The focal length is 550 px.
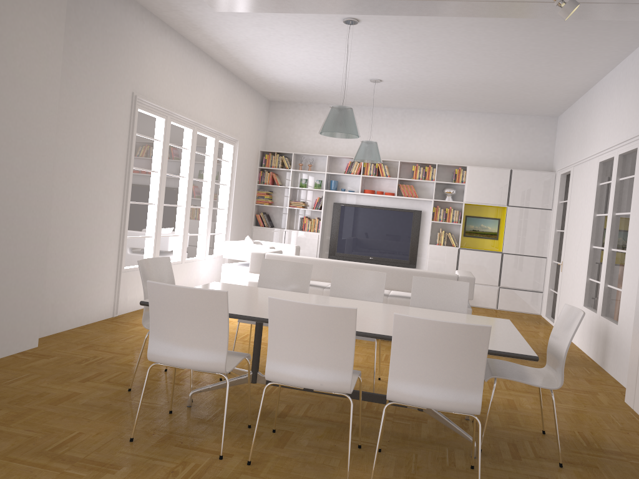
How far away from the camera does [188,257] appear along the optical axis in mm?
8117

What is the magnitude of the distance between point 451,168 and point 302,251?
3140mm

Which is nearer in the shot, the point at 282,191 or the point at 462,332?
the point at 462,332

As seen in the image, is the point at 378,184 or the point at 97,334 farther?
the point at 378,184

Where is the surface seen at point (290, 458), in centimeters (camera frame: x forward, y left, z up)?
(311, 16, -130)

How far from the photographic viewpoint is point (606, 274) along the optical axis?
6.29 meters

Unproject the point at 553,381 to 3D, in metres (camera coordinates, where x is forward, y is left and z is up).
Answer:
(3.52, -1.49, -0.98)

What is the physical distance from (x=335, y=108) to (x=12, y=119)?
3065mm

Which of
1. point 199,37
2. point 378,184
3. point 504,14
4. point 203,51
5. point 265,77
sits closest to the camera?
point 504,14

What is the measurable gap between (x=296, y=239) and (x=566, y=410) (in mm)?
6590

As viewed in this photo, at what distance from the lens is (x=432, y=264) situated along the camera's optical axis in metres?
9.93

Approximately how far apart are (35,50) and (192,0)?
1.97m

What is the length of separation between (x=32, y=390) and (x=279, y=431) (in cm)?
172

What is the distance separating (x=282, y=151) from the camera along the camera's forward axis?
1090 centimetres

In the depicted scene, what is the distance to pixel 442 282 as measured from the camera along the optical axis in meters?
4.75

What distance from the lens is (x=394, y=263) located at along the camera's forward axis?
10.3m

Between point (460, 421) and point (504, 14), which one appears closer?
point (460, 421)

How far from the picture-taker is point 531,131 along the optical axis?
391 inches

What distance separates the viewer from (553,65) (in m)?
6.87

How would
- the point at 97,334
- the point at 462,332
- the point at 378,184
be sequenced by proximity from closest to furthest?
the point at 462,332
the point at 97,334
the point at 378,184

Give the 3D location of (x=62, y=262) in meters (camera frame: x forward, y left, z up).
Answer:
(5.28, 2.45, -0.33)

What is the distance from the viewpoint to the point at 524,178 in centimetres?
960

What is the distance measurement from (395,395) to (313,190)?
26.3ft
